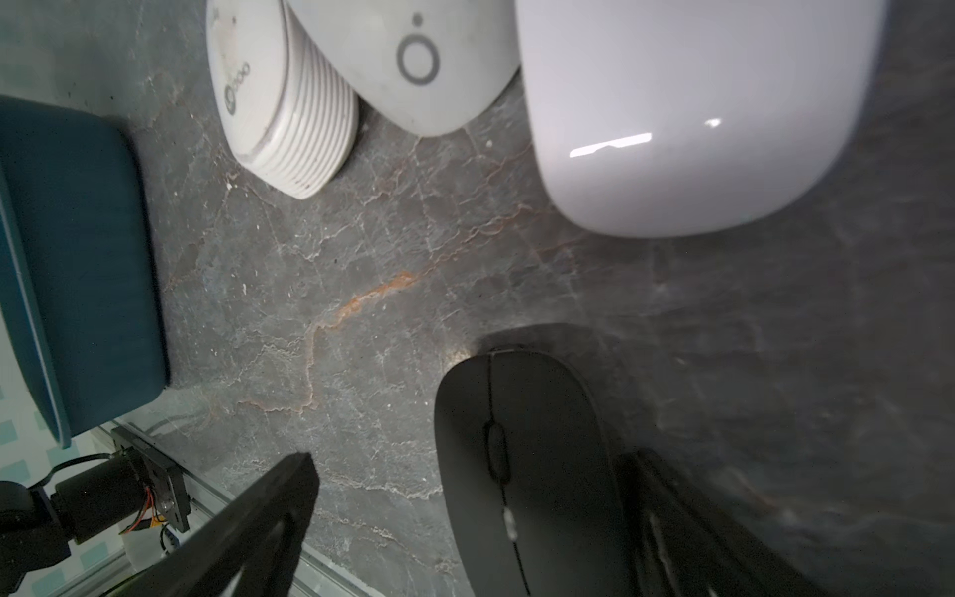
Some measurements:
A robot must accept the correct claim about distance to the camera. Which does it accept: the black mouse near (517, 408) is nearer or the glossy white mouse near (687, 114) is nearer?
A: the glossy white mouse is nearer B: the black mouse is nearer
A: the glossy white mouse is nearer
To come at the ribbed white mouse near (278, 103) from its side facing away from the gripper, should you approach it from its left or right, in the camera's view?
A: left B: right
A: left
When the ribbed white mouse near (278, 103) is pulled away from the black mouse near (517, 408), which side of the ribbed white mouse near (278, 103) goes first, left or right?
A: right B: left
B: left
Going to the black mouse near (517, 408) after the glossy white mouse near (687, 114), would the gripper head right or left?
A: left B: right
A: left
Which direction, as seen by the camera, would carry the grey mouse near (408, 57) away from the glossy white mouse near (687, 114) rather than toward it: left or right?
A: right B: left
B: left
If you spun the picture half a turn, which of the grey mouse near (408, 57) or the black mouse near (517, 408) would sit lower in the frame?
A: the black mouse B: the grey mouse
B: the grey mouse
